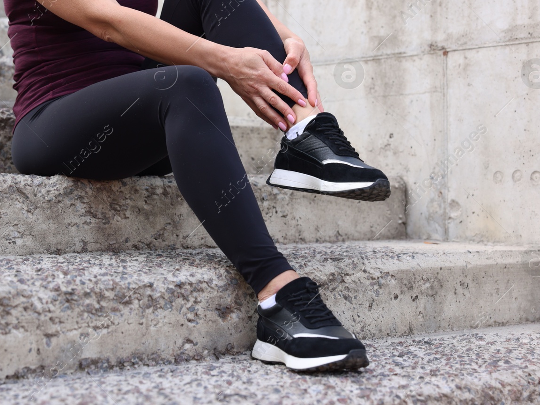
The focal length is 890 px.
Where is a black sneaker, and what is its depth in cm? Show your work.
Position in the image: (326, 165)
Edge pixels: (281, 148), (390, 190)
Size in the image = √((390 − 281)² + (190 − 148)²) = 117 px
Physical size ≈ 25.0 cm
Depth = focal length × physical size ÷ size in the image = 890 × 25.0 ÷ 117 = 190.2 cm
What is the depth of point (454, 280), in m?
2.201
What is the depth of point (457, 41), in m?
2.567
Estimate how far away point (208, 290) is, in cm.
183.1
